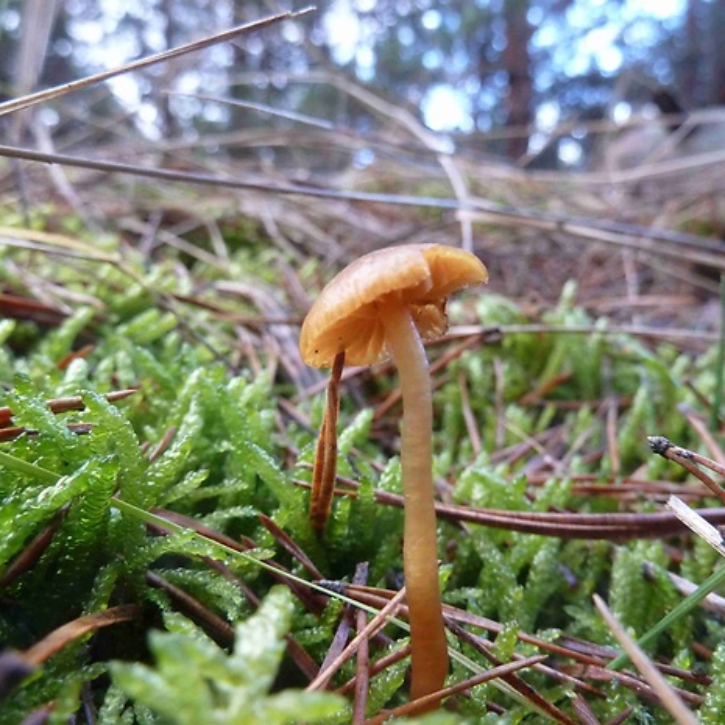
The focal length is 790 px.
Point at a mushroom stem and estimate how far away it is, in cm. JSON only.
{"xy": [420, 504], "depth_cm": 8.9}
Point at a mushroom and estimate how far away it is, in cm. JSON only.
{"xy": [398, 332], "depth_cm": 9.2}
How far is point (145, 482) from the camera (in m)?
0.096
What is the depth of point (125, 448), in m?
0.094
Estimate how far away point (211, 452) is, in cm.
11.4
